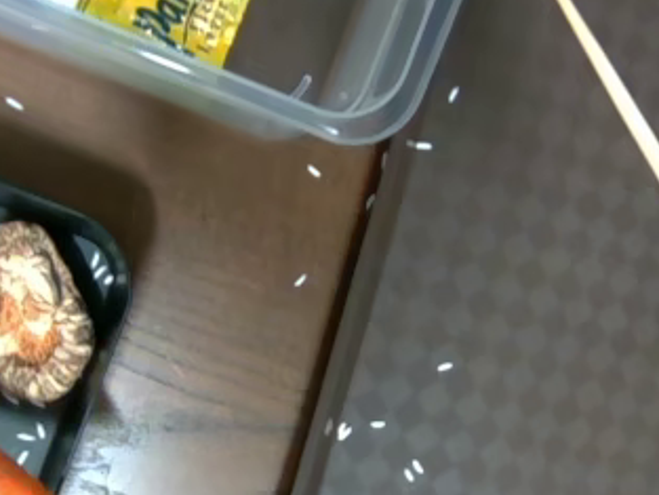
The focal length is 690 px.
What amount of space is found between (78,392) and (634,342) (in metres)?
0.238

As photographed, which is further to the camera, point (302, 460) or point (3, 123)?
point (302, 460)

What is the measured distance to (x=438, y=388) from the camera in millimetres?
288

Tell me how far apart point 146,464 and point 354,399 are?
88mm

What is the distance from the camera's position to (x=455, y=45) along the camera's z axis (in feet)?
0.935

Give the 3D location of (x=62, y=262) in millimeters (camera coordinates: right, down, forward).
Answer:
(-91, 5, 230)

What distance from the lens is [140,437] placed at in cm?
26.3

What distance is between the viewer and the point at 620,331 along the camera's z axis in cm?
30.6

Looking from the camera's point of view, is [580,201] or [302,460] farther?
[580,201]

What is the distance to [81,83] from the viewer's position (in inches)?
10.07

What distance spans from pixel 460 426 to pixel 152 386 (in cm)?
13.0

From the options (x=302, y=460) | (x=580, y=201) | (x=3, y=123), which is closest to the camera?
(x=3, y=123)

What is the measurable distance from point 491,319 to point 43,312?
178 mm

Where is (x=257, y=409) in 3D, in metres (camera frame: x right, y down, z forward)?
(-0.029, 0.066, 0.274)

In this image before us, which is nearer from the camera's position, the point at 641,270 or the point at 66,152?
the point at 66,152

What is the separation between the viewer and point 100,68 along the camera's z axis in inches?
10.04

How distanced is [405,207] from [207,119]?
3.39 inches

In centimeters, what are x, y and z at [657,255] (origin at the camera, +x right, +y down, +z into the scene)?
(14.6, 0.4, 30.9)

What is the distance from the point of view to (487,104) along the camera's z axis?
0.289 m

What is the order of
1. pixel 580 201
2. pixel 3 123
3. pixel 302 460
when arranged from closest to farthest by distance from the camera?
pixel 3 123, pixel 302 460, pixel 580 201

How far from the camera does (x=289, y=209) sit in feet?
0.899

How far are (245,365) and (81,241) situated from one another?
0.261ft

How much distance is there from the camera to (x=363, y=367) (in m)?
0.280
